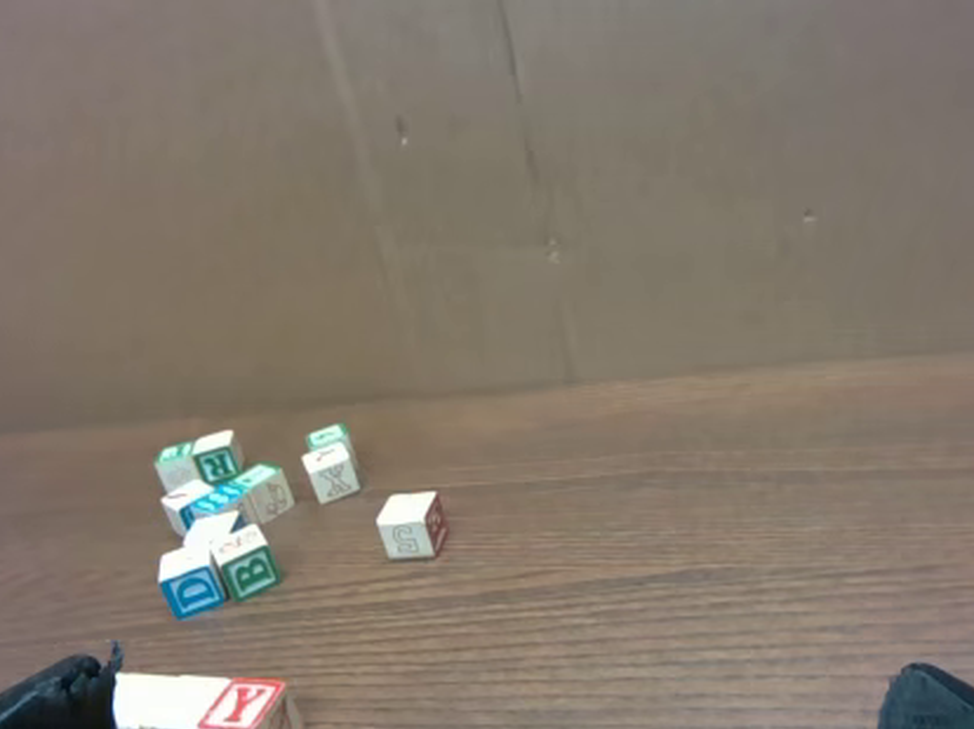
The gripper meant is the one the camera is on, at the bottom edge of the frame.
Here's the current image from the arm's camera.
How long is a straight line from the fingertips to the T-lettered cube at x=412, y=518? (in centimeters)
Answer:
37 centimeters
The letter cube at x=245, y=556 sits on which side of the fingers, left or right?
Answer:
left
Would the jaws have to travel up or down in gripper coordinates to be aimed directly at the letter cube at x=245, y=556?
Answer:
down
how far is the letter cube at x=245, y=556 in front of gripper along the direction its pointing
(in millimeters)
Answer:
311 millimeters
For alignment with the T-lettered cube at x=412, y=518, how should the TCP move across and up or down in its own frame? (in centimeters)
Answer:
left by 6 centimeters and down by 17 centimeters
